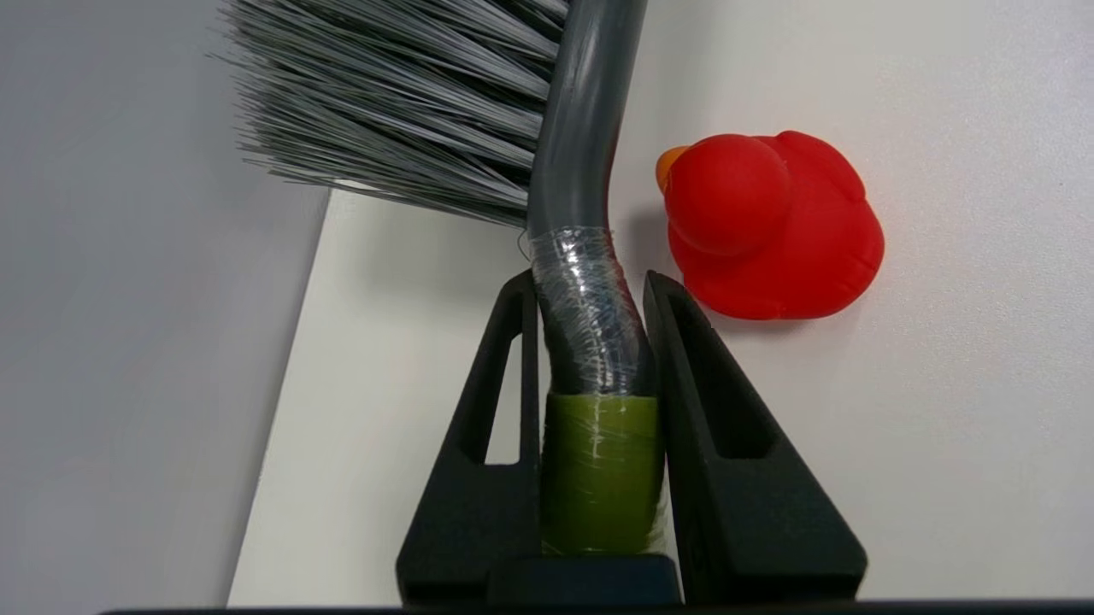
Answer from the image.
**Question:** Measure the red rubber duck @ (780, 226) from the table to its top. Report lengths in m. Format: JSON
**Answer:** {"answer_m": 0.044}

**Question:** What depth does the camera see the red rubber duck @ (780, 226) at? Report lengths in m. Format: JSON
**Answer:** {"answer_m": 0.126}

